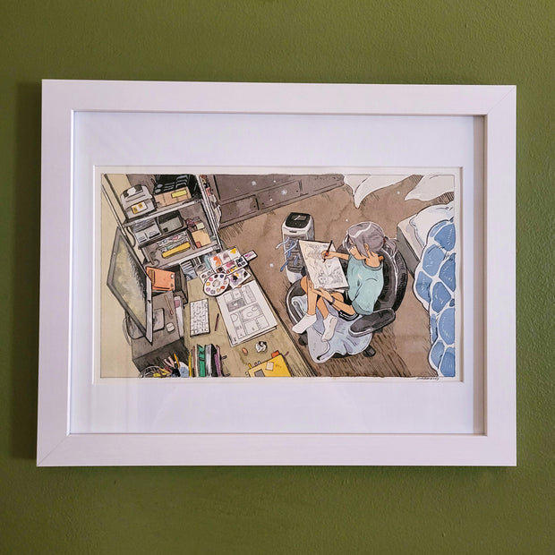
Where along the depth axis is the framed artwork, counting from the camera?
Looks like 740 millimetres.

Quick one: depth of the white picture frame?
That's 731 millimetres.

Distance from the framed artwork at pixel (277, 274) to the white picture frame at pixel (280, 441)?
Just about 152 millimetres.

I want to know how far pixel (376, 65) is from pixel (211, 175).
186 millimetres or so.

